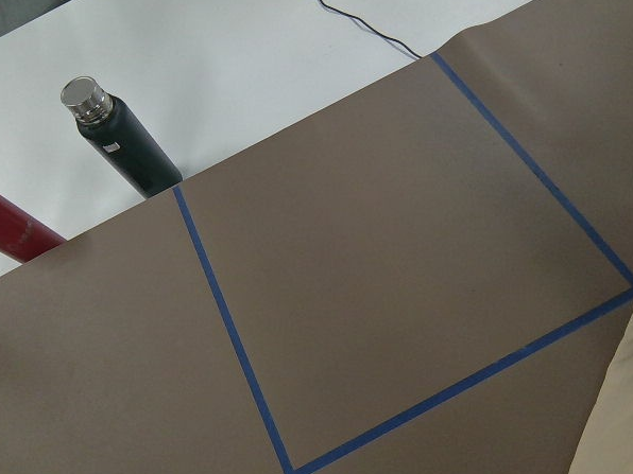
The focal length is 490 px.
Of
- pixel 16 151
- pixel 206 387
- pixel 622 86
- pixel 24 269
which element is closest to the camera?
pixel 206 387

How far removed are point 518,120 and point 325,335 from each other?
1.172 ft

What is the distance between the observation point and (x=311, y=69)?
85.6 centimetres

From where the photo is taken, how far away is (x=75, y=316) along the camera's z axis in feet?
2.015

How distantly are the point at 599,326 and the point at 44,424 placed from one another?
2.011 ft

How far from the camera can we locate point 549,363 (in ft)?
1.601

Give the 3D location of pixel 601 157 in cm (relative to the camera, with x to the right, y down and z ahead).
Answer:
(33.0, -9.2, 57.3)

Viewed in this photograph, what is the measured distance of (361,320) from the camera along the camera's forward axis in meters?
0.543

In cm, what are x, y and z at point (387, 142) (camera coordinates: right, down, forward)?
(9.1, -12.2, 63.8)

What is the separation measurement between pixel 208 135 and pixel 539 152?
515mm

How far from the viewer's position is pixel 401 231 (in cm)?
58.0

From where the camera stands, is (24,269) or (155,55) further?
(155,55)

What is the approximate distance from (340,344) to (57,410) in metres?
0.336

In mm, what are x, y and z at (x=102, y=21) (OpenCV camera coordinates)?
(-443, -447, 1026)

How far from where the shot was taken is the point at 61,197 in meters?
0.837

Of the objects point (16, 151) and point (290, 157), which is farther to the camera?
point (16, 151)

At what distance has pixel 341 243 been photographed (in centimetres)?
58.9

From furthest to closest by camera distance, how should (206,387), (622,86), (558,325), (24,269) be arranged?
(24,269)
(622,86)
(206,387)
(558,325)

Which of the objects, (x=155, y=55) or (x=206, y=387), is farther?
(x=155, y=55)

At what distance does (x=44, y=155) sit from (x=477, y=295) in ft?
2.568

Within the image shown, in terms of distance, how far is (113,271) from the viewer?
0.632m

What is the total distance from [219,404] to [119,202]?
42.5 centimetres

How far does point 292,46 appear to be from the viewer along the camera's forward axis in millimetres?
890
